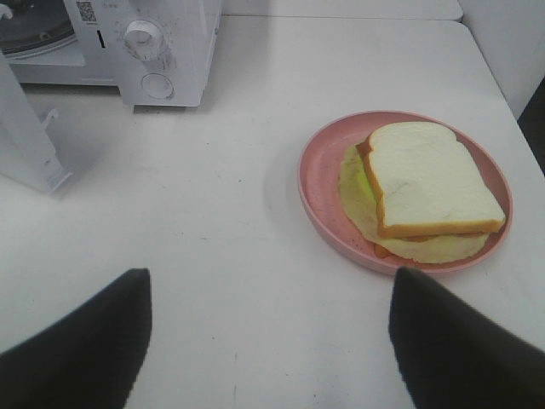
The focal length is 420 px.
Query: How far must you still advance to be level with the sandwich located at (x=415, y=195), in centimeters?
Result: Close to 25.6 centimeters.
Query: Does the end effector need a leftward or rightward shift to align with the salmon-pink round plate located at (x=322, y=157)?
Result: Pretty sure it's right.
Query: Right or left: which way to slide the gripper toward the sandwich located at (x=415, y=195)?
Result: From what I can see, right.
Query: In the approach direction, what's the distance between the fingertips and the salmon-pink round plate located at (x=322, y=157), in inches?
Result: Around 13.8 inches to go.
